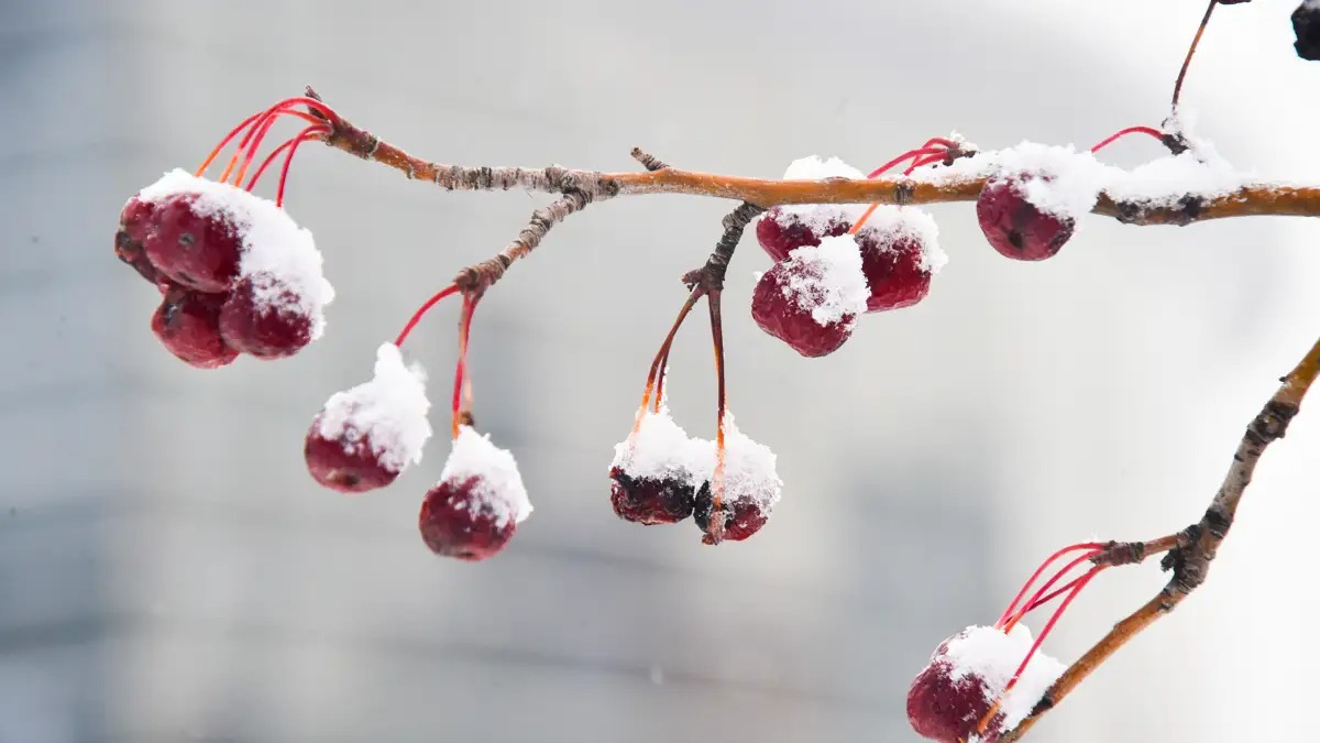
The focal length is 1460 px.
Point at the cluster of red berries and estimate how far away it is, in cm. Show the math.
Location: (226, 258)
Edge pixels: (205, 163), (250, 353)
Apparent size = sqrt((250 - 205)^2 + (353 - 163)^2) = 195 px
Physical size: about 2.2 cm
Depth = focal length * physical size / apparent size = 1460 * 2.2 / 195 = 16.5 cm
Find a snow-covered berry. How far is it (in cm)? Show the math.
Location: (978, 685)
Edge pixels: (909, 721), (1043, 653)
Apparent size = sqrt((1043 - 909)^2 + (721 - 653)^2) = 150 px
Physical size: about 1.8 cm
Depth = focal length * physical size / apparent size = 1460 * 1.8 / 150 = 17.5 cm
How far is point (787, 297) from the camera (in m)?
0.178
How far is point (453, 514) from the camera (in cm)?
15.8
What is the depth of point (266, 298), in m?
0.163
